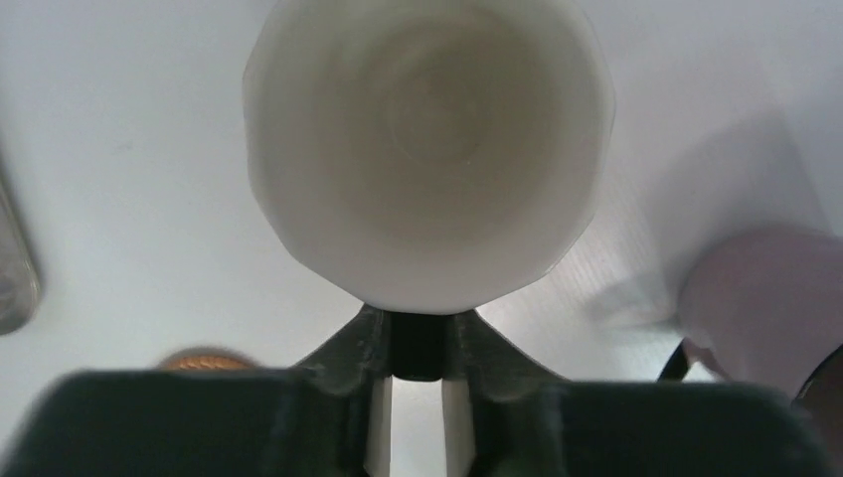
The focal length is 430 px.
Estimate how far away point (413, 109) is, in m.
0.181
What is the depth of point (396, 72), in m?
0.162
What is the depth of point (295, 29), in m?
0.095
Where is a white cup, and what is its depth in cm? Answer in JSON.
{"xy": [431, 103], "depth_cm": 18.1}
